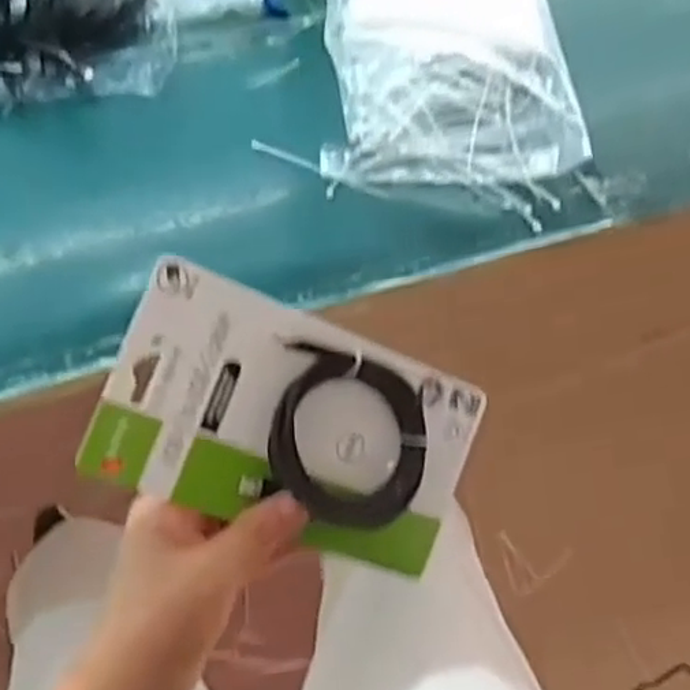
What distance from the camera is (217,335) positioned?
0.388 meters

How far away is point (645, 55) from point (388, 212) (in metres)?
0.295

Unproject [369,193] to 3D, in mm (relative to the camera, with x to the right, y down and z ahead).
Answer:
(18, -111, 637)

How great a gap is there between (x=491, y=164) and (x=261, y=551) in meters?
0.373

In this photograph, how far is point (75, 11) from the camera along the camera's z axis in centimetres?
69.2

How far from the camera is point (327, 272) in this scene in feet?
1.943

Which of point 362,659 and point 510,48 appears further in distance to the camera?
point 510,48

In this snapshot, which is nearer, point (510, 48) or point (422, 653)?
point (422, 653)

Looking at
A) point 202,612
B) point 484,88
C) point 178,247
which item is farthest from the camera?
point 484,88

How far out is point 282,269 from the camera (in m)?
0.594

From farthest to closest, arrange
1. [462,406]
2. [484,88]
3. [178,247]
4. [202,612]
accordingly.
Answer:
[484,88]
[178,247]
[462,406]
[202,612]

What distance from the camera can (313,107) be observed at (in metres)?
0.707

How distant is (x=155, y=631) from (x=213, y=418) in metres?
0.094

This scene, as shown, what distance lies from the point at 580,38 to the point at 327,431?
0.514 m

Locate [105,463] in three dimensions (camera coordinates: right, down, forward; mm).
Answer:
(-104, 52, 372)

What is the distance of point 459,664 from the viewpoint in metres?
0.617

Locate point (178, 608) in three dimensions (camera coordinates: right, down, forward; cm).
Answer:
(-7.1, 11.2, 36.3)

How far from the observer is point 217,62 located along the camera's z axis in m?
0.711

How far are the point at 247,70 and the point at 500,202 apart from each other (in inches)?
9.42

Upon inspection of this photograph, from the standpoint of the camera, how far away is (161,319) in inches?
14.88

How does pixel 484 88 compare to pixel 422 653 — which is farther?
pixel 484 88

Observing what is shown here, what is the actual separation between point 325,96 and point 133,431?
1.376 feet

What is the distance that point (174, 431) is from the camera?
38.2cm
